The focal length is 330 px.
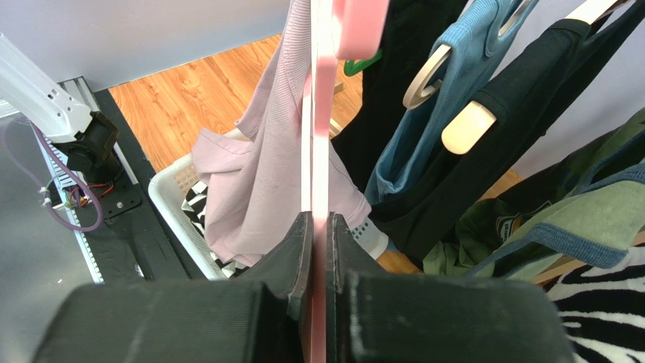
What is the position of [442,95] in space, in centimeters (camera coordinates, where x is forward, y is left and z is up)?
(29.2, -11.2, 7.7)

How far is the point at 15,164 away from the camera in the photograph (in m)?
0.636

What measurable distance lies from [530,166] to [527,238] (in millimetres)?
605

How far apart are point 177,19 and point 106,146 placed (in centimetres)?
43.4

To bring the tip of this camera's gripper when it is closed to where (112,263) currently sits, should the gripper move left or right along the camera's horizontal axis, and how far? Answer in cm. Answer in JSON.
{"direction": "left", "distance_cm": 35.4}

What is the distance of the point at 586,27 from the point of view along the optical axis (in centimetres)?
23.2

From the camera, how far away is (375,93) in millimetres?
395

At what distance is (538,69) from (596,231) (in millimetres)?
121

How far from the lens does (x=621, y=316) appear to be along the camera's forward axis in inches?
17.40

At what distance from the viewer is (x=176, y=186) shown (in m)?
0.569

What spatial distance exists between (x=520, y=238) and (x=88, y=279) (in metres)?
0.631

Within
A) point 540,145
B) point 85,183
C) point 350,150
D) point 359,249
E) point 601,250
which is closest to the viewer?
point 359,249

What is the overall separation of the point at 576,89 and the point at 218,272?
56.0 cm

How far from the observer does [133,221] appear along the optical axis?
0.602 meters

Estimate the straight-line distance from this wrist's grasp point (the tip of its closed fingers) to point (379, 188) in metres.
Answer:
0.295

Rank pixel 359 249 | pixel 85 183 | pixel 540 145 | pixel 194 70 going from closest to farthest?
pixel 359 249
pixel 85 183
pixel 540 145
pixel 194 70

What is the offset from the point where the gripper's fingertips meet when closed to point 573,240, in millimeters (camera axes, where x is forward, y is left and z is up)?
(72, -176, -24)

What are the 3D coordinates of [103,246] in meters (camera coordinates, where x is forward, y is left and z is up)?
(0.569, 0.380, -0.116)

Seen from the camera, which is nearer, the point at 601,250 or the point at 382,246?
the point at 601,250

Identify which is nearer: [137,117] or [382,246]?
[382,246]

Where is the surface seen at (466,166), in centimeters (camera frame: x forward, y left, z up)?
(32.6, -14.9, 1.4)

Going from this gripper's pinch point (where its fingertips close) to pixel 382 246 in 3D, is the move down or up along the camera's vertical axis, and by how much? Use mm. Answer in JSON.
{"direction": "down", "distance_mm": 90}

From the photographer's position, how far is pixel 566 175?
463 mm

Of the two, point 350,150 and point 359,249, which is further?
point 350,150

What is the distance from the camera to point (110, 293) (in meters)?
0.033

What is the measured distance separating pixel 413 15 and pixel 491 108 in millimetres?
143

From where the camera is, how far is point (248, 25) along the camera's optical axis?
944mm
